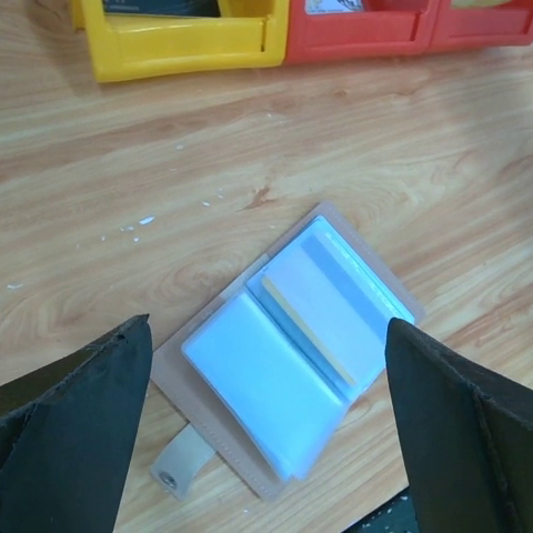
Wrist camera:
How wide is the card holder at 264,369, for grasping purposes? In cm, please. 10.0 centimeters.
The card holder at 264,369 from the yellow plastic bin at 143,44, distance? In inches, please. 7.6 inches.
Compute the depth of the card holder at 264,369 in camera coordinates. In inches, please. 10.4 inches.
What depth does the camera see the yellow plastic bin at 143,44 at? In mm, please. 267 millimeters.
